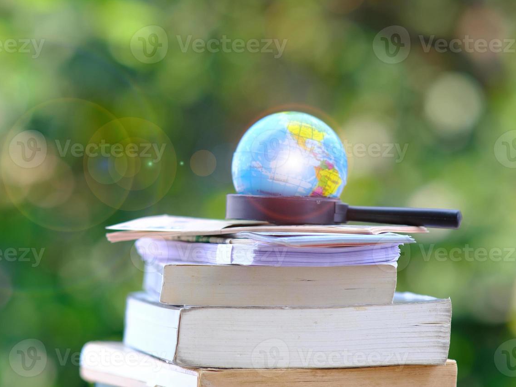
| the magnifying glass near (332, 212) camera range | 624mm |
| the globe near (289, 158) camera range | 617mm |
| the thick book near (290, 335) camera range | 581mm |
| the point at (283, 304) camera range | 587mm |
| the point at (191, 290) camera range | 580mm |
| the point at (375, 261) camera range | 598mm |
